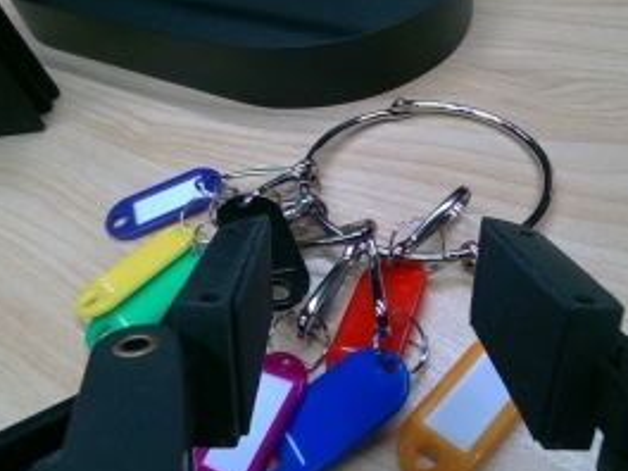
The side of the image the red tag near 405,274 must move toward to reach the yellow tag near 170,243 is the left.
Since the yellow tag near 170,243 won't move, the blue tag near 355,398 must go to the left in the image to meet it.
The way the blue tag near 355,398 must go, vertically in the frame, to land at the red tag near 405,274 is up.
The vertical direction in the picture that takes the yellow tag near 170,243 to the blue tag near 355,398 is down.
